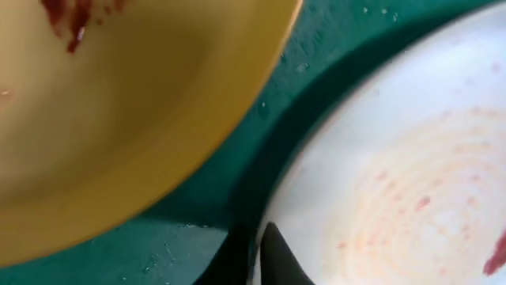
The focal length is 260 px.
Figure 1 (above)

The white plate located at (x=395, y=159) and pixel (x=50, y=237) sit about twelve centimetres from each other.
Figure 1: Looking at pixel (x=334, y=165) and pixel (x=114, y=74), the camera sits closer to pixel (x=114, y=74).
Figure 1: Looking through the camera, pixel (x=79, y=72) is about seven centimetres away.
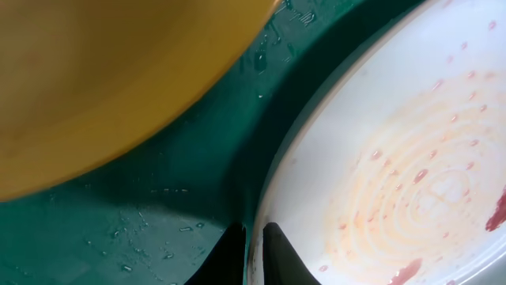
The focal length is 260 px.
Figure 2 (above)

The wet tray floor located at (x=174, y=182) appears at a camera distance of nine centimetres.
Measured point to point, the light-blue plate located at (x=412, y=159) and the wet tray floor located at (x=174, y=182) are nine centimetres apart.
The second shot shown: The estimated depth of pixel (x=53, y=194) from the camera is eight centimetres.
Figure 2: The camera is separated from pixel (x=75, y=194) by eight centimetres.
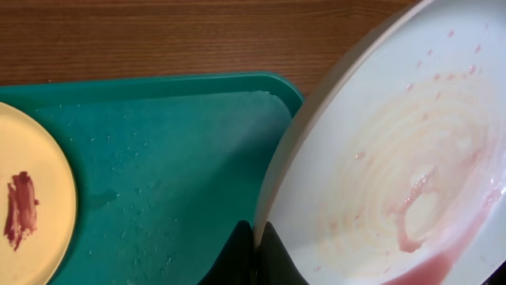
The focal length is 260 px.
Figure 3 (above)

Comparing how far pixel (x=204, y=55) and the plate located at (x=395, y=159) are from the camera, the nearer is the plate located at (x=395, y=159).
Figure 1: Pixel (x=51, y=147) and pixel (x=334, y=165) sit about nine centimetres from each other.
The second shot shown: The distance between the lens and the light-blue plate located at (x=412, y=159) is ten centimetres.
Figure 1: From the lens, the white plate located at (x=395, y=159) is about ten centimetres away.
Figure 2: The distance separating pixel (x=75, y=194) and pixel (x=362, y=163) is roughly ten centimetres.
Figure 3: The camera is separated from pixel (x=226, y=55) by twenty-seven centimetres.
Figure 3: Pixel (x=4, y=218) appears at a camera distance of twenty-one centimetres.
